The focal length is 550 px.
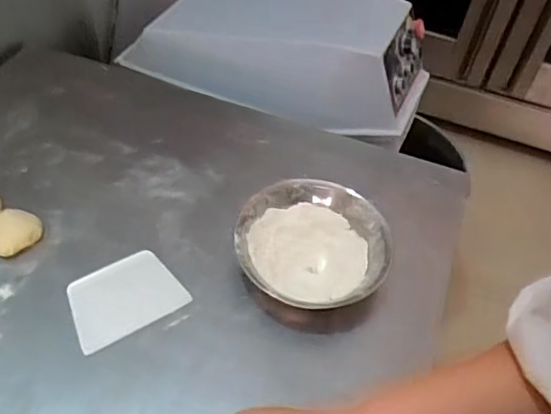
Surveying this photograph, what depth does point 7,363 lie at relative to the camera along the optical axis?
59.6 centimetres

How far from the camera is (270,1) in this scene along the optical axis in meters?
1.110

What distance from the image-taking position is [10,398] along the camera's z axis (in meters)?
0.572

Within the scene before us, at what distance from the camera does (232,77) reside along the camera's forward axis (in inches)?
42.03

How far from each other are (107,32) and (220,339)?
888mm

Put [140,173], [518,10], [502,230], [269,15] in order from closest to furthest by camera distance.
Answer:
[140,173] → [269,15] → [518,10] → [502,230]

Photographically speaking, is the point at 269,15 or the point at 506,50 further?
the point at 506,50

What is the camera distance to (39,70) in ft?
2.949

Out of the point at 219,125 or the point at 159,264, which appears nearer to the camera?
the point at 159,264

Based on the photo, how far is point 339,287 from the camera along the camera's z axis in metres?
0.671

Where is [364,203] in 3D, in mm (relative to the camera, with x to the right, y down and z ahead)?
(117, -4, 712)

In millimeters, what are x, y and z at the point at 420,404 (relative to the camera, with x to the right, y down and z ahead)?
(97, 131, 363)

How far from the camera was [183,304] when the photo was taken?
0.649 metres

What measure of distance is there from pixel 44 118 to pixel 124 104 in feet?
0.399

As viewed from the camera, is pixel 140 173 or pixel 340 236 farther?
pixel 140 173

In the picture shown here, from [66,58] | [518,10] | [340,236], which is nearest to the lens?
[340,236]

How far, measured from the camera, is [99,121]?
0.849 meters

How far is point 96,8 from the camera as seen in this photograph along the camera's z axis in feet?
3.926

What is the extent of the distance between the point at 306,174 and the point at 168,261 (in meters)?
0.256

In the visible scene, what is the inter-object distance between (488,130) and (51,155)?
62.14 inches

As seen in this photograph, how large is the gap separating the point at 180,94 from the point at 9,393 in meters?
0.527

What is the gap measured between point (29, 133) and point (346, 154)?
0.480 m

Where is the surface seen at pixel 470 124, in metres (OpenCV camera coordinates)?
(0.688, -0.292, 1.925)
